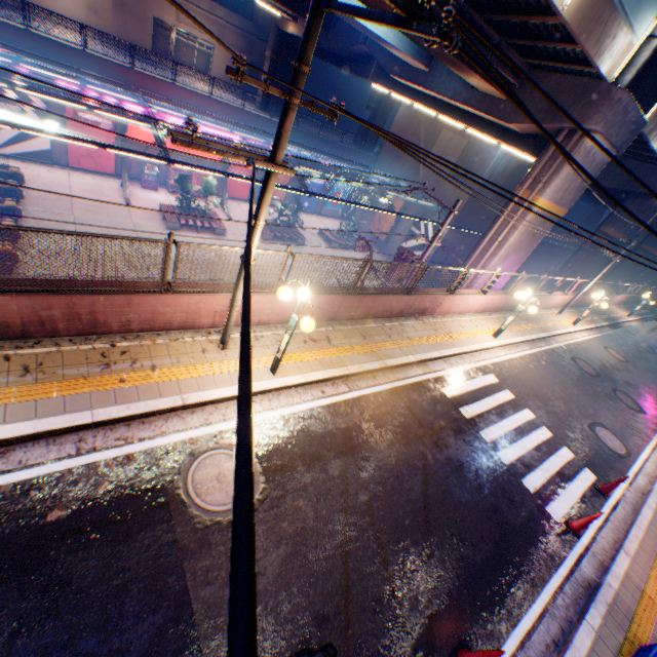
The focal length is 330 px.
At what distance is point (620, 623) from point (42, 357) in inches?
459

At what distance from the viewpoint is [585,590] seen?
6656 millimetres

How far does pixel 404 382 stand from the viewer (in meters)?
9.59

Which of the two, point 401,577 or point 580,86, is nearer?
point 401,577

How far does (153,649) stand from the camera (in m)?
3.85

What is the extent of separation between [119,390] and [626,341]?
98.7ft

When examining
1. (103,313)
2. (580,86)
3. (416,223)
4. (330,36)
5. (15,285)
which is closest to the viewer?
(15,285)

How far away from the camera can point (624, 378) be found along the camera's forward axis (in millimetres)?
17156

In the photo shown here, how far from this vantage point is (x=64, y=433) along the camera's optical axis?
5141 mm

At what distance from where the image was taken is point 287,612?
458 centimetres

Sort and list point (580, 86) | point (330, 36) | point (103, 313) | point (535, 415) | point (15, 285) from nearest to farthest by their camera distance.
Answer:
point (15, 285) < point (103, 313) < point (535, 415) < point (580, 86) < point (330, 36)

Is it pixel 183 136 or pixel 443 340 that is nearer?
pixel 183 136

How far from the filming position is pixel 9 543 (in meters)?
4.04

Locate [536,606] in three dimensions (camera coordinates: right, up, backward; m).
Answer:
(3.82, -5.10, -6.04)

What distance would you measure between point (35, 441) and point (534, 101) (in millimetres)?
19714

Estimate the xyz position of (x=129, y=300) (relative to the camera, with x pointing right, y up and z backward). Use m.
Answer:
(-3.81, 0.54, -6.30)

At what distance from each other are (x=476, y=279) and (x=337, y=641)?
16.3 metres

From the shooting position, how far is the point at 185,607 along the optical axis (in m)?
4.22

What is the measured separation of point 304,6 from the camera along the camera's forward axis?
22422 millimetres

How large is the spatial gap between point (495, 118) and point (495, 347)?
10.8m

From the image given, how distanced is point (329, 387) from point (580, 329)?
19.6 m

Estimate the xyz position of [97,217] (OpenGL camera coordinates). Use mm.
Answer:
(-14028, 6749, -19906)

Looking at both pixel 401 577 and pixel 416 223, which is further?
pixel 416 223
